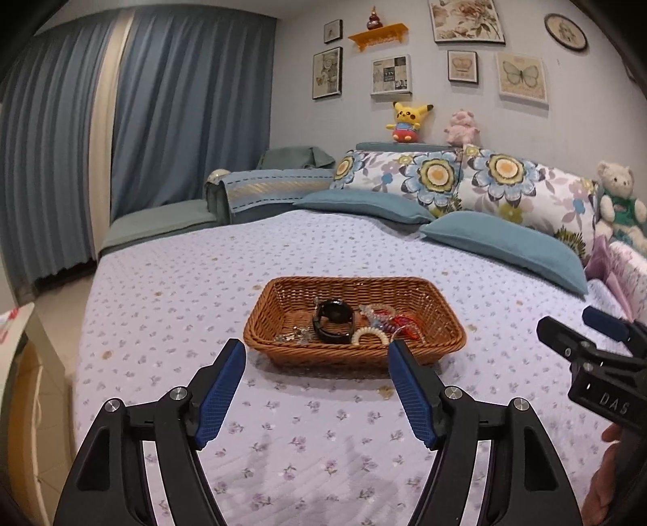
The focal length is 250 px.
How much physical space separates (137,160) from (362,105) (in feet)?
5.987

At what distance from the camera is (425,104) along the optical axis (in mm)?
1107

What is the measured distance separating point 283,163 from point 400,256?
1.629 metres

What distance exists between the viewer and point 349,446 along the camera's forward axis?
0.692 ft

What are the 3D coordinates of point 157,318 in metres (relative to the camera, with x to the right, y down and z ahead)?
(-0.298, 0.077, 0.388)

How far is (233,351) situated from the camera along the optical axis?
10.3 centimetres

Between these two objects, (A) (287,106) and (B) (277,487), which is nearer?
(B) (277,487)

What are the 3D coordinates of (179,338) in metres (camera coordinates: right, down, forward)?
(-0.222, 0.099, 0.348)

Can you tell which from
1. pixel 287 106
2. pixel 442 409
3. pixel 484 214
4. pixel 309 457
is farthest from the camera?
pixel 287 106

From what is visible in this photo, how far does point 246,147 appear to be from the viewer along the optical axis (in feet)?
7.085

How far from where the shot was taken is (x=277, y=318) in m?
0.396

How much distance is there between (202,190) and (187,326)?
2.085m

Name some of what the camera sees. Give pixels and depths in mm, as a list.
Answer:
- big bed (283, 259): 674 mm
- basket (352, 287): 436 mm
- bedspread (170, 291): 480 mm
- jewelry (382, 322): 367 mm

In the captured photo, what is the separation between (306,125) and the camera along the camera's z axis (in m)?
1.849

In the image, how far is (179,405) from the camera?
0.066 meters

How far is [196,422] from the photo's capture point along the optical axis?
6.3 centimetres

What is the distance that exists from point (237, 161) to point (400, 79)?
166.4 cm

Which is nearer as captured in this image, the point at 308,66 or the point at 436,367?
the point at 436,367
